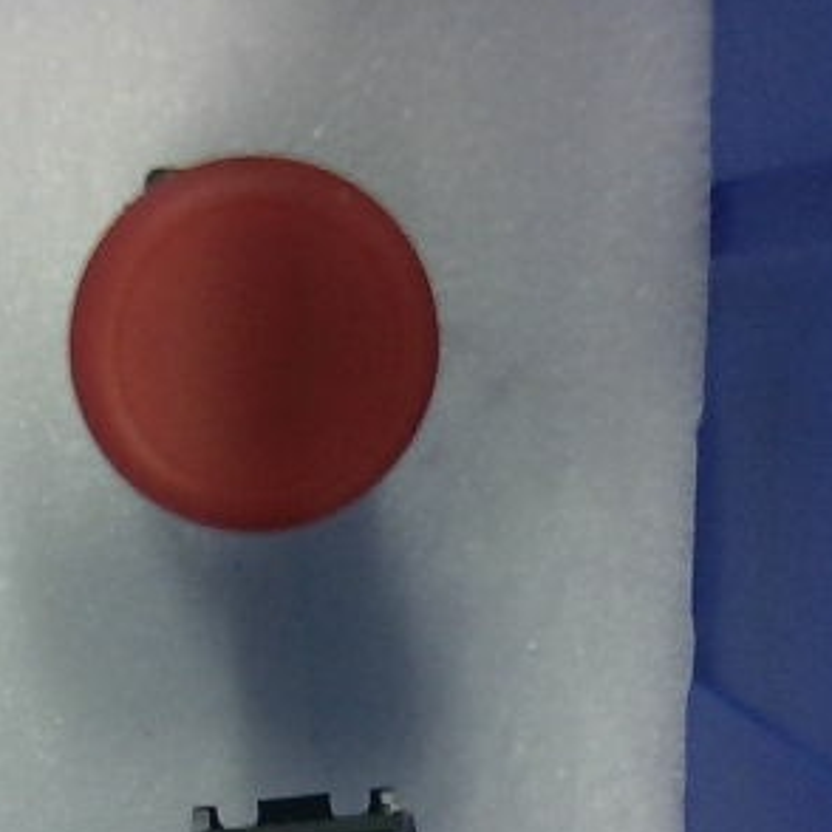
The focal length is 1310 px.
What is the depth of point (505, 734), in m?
0.226
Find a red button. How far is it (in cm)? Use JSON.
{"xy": [253, 309], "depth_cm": 13.4}
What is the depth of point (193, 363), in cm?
13.5
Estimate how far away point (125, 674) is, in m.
0.220
